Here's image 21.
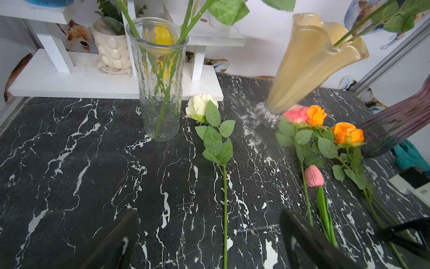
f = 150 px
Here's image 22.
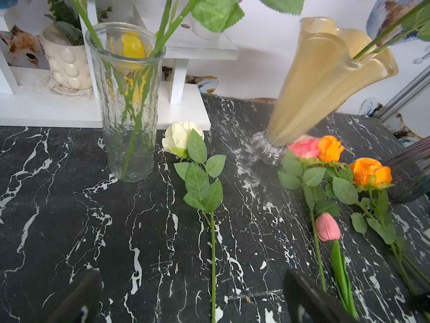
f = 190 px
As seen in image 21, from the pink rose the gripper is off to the left.
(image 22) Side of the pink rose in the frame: right.
